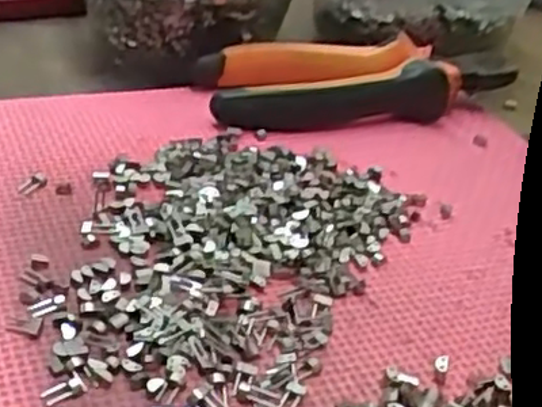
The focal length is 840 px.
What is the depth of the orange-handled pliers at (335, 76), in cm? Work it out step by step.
Opposite edges: (198, 88), (513, 68)
Real size across the view ≈ 14.8 cm
Apparent size = √((513 − 198)² + (88 − 68)²) = 316 px
Depth = focal length × real size ÷ apparent size = 840 × 14.8 ÷ 316 = 39.3 cm
